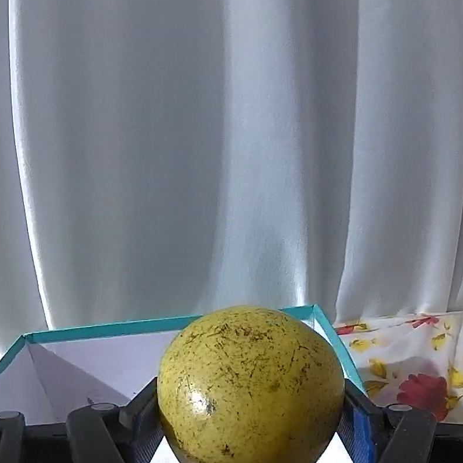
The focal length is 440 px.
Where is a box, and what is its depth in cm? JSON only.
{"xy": [56, 372], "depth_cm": 39.2}
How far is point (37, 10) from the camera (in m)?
0.308
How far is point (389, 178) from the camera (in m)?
0.435
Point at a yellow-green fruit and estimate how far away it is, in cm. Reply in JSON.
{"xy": [248, 385], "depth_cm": 10.3}
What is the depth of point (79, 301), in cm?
46.1
